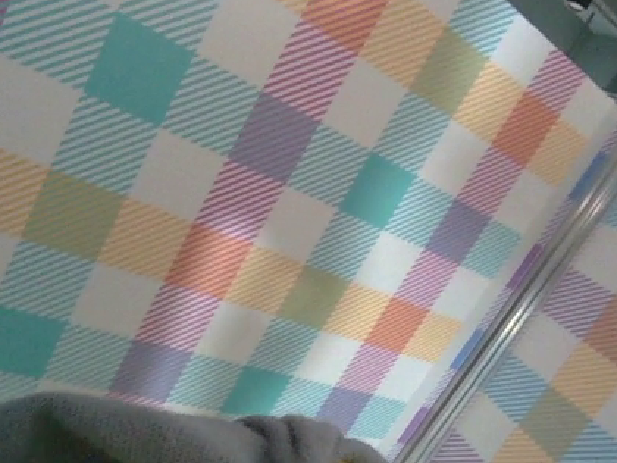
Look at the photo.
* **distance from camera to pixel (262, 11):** 62 centimeters
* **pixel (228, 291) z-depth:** 75 centimeters
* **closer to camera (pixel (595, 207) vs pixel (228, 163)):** pixel (228, 163)
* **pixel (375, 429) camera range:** 101 centimeters
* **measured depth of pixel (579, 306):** 94 centimeters
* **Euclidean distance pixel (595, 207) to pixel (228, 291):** 61 centimeters
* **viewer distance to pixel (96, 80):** 58 centimeters
